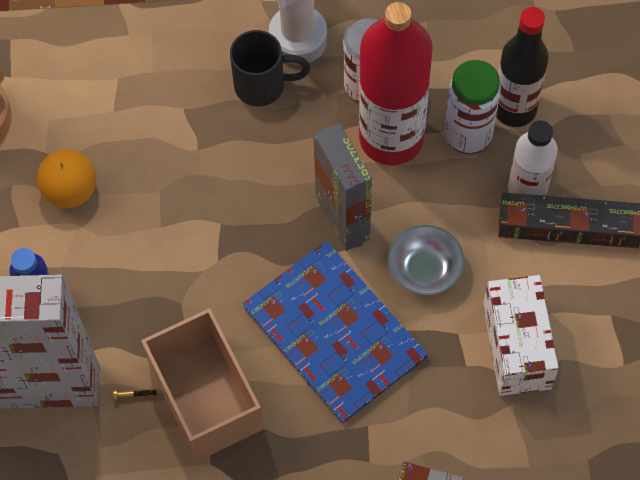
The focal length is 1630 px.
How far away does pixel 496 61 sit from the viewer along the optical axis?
2.24 m

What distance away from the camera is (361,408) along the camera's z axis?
2.04m

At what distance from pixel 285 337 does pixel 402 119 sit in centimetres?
31.3

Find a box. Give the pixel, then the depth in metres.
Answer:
[342, 186], 1.966 metres

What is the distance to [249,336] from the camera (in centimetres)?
208.0

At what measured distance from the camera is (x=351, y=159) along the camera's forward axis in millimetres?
1976

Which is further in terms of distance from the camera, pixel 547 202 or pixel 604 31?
pixel 604 31

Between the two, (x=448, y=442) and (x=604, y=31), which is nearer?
(x=448, y=442)

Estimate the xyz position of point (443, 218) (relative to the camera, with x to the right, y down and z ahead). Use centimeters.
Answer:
(16.2, -2.8, 214.3)

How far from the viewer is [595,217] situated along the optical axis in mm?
2097

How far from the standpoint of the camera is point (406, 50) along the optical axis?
6.369 ft

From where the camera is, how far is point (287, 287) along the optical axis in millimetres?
2093

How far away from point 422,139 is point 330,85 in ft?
0.52

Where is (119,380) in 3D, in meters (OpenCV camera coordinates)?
(-0.253, 0.178, 2.059)

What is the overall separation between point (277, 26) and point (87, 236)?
1.275 ft

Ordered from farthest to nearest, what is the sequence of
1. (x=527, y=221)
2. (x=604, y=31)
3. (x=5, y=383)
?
(x=604, y=31) → (x=527, y=221) → (x=5, y=383)

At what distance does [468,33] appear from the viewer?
225.7cm

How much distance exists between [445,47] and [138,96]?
0.43 meters
